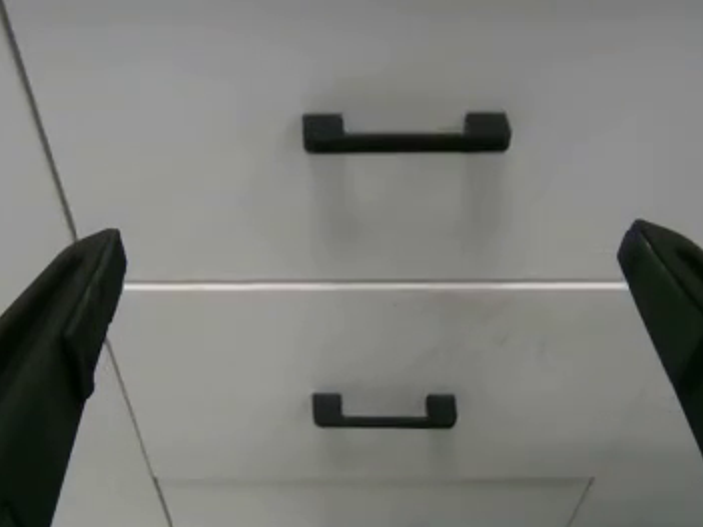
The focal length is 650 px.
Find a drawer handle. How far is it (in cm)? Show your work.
Position in the image: (485, 127)
Opposite edges: (303, 134), (509, 132)
Span in pixels = sqrt((509 - 303)**2 + (134 - 132)**2) = 206 px
Real span ~ 9.2 cm
Depth = focal length * real span / span in pixels = 650 * 9.2 / 206 = 29.0 cm
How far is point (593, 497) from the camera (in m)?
0.510
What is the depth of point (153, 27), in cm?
26.6
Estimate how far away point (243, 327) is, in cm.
38.4
